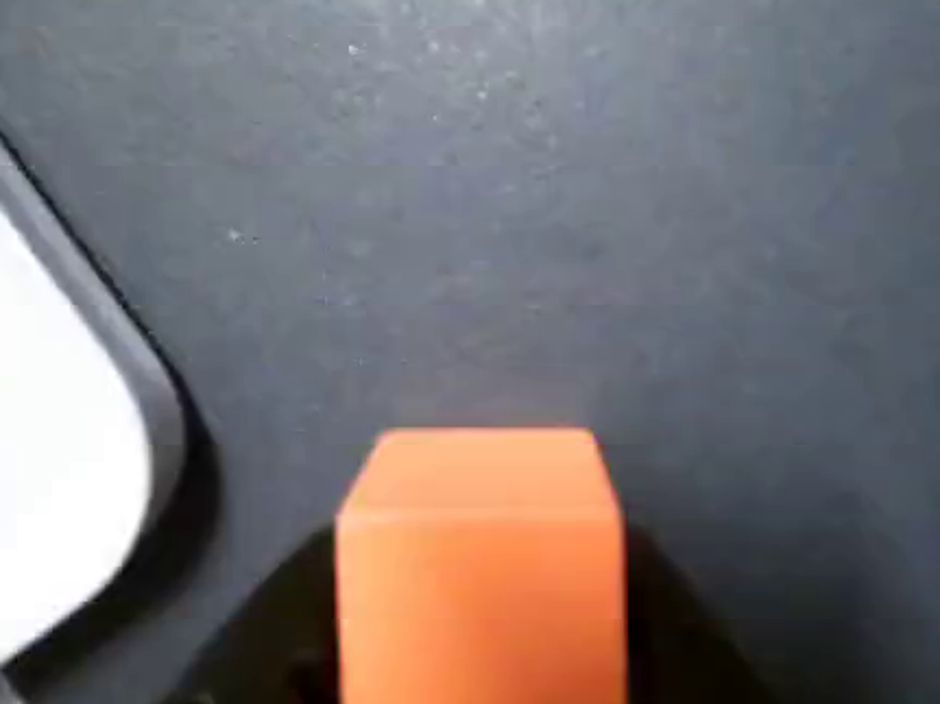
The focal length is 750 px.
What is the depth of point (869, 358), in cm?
11.2
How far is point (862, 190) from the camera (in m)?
0.109
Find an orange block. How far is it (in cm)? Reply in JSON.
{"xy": [483, 589], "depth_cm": 8.1}
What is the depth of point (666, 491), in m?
0.114
